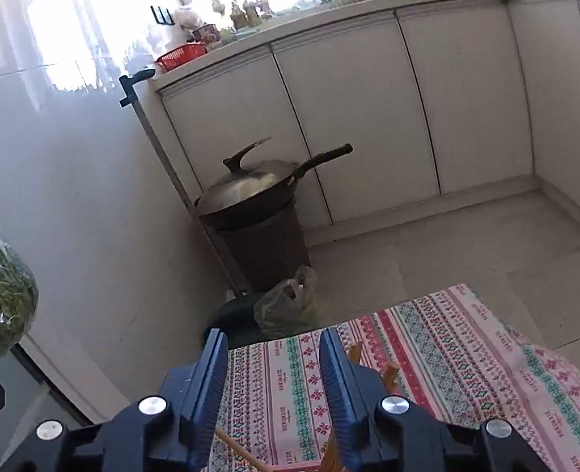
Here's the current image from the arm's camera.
The distance between the camera and point (338, 237) comes out to 49.7 inches.
Point (296, 134) and point (94, 391) sit about 36.1 inches from each other.
Point (348, 261) is at a depth of 45.9 inches.
In this image, the depth of point (527, 181) is roughly 42.5 inches.
Depth-wise, of point (485, 226) and point (94, 391), the nearer is point (94, 391).
Between point (296, 134) and point (262, 15), the lens is nearest to point (296, 134).
From point (262, 15) to point (348, 261) it is 46.5 inches.
